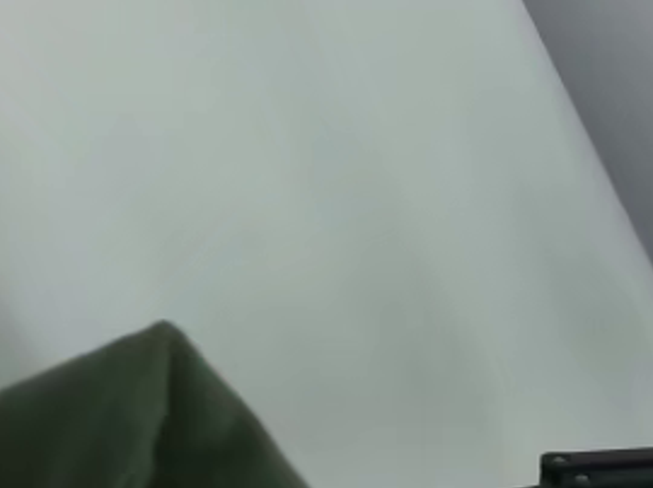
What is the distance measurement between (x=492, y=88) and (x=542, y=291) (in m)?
0.082

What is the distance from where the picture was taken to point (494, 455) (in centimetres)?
47.9

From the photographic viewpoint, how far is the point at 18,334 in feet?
1.120

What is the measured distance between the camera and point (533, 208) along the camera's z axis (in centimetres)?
56.0

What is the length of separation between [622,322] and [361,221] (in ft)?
0.519

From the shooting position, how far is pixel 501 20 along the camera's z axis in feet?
1.944

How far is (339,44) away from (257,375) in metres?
0.141

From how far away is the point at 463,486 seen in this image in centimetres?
46.0

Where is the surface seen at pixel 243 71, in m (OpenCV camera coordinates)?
(-0.025, -0.053, 0.448)

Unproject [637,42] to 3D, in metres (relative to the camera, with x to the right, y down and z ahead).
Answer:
(0.128, -0.083, 0.626)

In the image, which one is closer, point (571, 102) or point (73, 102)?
point (73, 102)

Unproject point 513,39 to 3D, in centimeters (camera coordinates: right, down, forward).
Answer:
(7.4, -8.1, 59.6)

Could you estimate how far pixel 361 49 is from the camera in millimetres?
505

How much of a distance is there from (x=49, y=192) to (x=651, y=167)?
0.343m

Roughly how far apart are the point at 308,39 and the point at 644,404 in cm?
20.0

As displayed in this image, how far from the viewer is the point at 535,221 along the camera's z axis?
0.557 meters

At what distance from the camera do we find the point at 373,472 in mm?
428

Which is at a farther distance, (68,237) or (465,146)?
(465,146)

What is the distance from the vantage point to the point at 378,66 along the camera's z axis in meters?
0.509

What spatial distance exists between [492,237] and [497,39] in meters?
0.097

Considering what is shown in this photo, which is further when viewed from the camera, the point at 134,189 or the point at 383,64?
the point at 383,64
